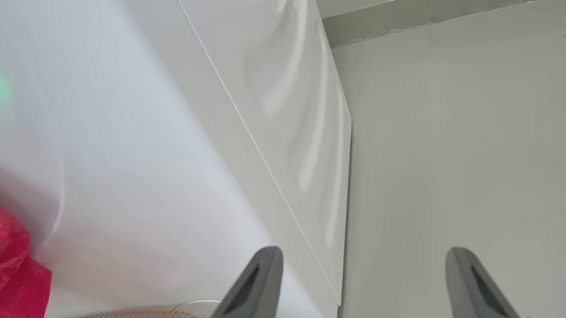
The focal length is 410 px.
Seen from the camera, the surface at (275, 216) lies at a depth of 34 cm.
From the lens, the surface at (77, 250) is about 37 cm away.
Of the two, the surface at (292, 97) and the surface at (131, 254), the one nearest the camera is the surface at (131, 254).
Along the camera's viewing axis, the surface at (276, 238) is 34 cm out.
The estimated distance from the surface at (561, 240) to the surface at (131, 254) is 45 cm.
